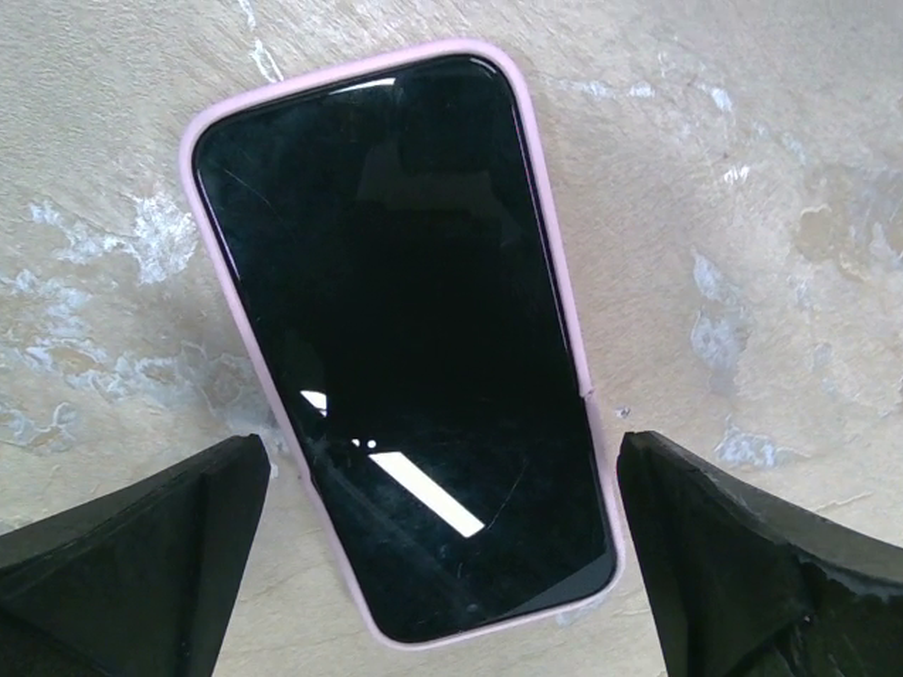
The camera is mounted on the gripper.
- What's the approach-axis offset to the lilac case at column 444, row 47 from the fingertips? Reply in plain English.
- The lilac case lies ahead of the gripper tips, along the gripper axis, by 4.4 cm.
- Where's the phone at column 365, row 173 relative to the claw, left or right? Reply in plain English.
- To reach the phone, the hand has to go left.
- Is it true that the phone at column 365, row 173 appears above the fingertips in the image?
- Yes.
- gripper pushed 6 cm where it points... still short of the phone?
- no
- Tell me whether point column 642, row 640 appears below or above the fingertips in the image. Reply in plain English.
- Point column 642, row 640 appears below the fingertips in the image.
